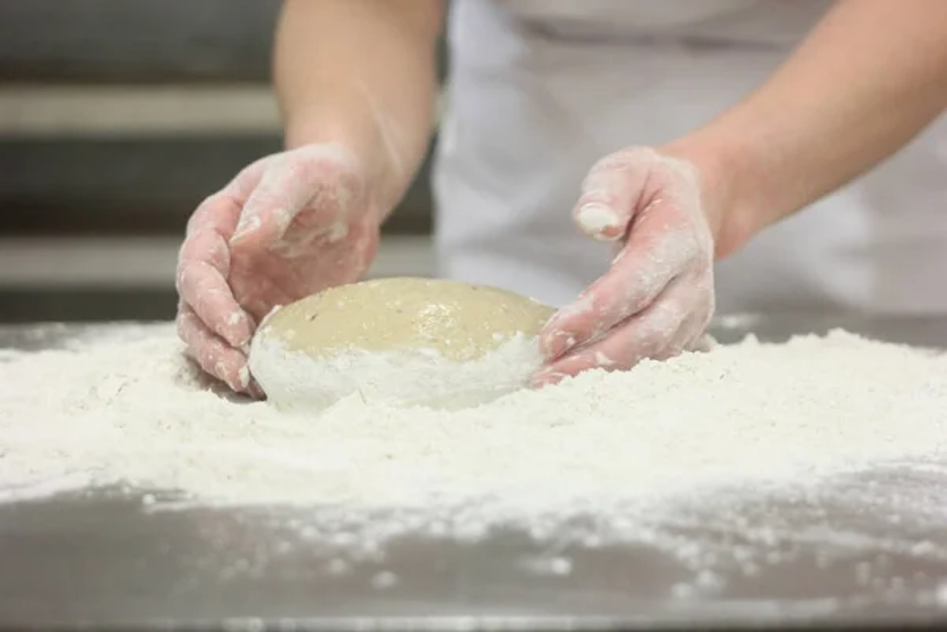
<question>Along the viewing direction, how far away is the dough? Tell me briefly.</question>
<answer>Roughly 35.4 inches from the viewpoint.</answer>
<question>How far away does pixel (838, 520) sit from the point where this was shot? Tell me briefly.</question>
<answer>The camera is 29.2 inches from pixel (838, 520).</answer>
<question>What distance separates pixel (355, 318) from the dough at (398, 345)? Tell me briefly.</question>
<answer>Around 1.4 inches, point to point.</answer>
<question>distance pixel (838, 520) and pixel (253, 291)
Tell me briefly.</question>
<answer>Roughly 17.6 inches in a straight line.</answer>
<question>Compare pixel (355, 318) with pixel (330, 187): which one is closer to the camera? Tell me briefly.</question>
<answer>Pixel (355, 318) sits closer.</answer>
